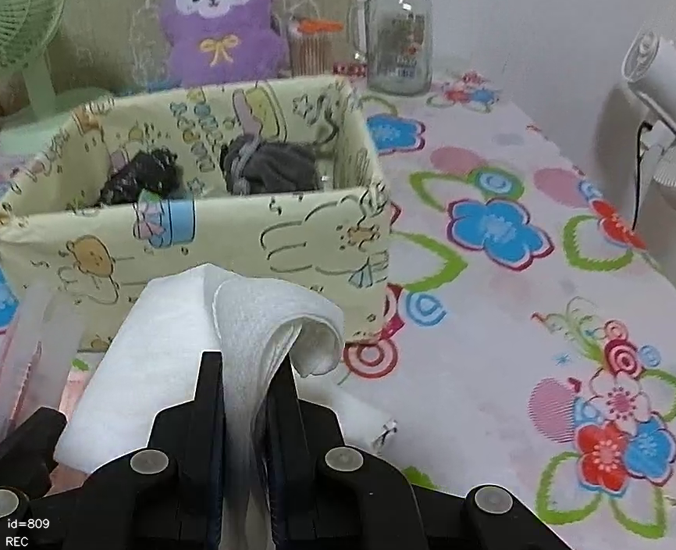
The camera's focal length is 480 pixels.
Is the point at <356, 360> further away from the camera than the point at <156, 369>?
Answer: yes
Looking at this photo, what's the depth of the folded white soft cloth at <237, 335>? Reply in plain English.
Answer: Maybe 109 mm.
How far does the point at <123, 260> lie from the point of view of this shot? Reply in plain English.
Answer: 201 mm.
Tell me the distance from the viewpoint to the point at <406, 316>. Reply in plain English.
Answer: It's roughly 278 mm from the lens.
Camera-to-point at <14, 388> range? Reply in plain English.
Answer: Close to 124 mm.
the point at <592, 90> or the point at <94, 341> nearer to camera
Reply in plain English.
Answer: Should be the point at <94, 341>.
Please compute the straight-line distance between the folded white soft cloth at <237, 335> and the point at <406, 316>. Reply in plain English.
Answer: 181 mm or so.
